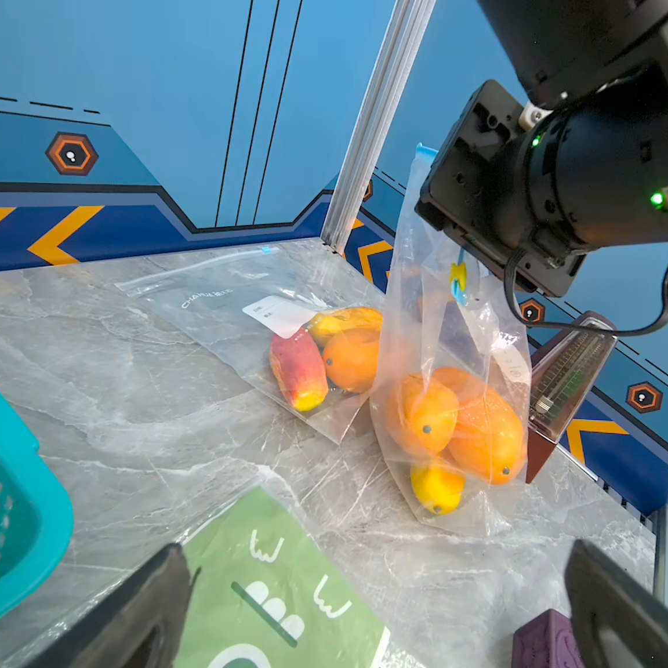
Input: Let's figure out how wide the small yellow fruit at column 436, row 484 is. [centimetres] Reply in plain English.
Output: From the image, the width of the small yellow fruit at column 436, row 484 is estimated at 4.9 cm.
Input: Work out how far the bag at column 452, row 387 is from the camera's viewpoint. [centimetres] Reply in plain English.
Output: By my estimate, the bag at column 452, row 387 is 34.7 cm from the camera.
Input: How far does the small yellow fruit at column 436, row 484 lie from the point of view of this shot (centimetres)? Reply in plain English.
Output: The small yellow fruit at column 436, row 484 appears at a camera distance of 37.7 cm.
